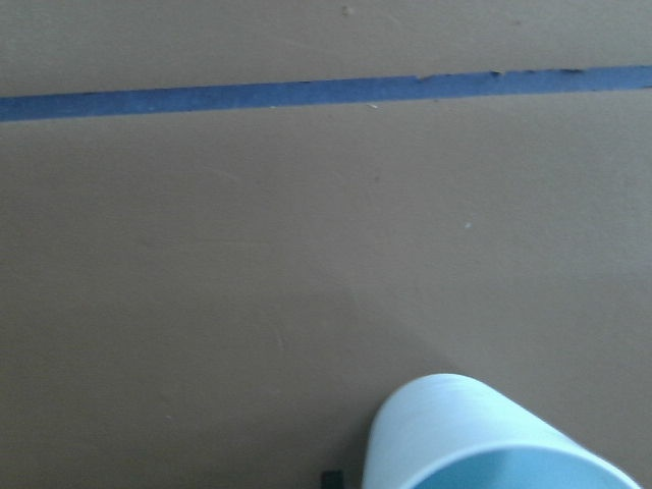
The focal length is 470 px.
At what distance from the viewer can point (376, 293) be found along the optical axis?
0.637 ft

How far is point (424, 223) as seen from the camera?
0.639 feet

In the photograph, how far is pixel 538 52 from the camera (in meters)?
0.196

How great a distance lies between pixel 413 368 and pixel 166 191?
0.407 feet

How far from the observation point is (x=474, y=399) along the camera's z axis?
7.20 inches

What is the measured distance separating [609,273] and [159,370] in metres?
0.189

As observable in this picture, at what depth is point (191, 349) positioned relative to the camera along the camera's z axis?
7.58 inches

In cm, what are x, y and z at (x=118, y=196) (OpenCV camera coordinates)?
(-8.4, -2.1, 19.3)

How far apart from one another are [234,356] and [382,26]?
0.486ft

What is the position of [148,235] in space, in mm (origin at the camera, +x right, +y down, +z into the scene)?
(-72, -5, 193)

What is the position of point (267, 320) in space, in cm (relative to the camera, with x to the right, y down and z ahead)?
(-2.4, 3.0, 19.3)

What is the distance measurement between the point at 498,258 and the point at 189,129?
0.137 metres

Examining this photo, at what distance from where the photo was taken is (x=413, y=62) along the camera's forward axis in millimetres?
196

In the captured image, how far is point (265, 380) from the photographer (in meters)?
0.193

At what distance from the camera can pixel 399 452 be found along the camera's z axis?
166 mm

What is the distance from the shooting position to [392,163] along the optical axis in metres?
0.195

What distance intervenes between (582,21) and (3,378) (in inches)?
11.00

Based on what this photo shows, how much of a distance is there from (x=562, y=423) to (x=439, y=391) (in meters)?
0.056
